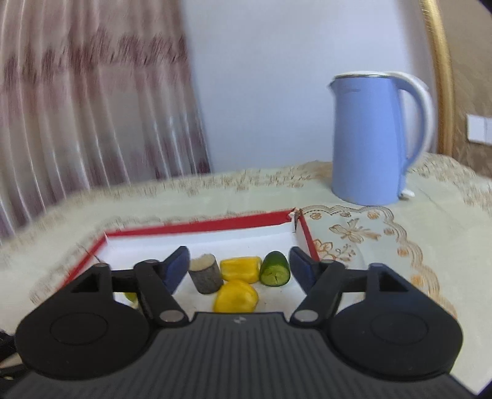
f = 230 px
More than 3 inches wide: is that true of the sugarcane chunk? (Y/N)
N
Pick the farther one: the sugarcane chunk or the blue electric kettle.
The blue electric kettle
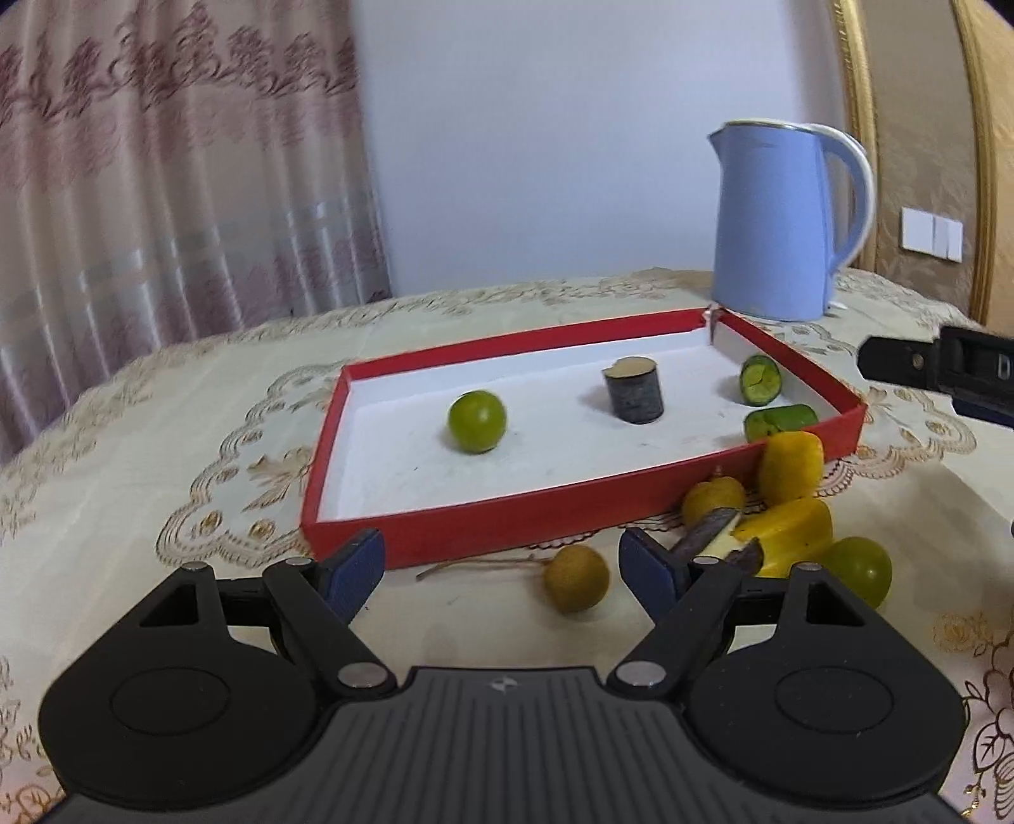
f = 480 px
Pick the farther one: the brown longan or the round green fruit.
The round green fruit
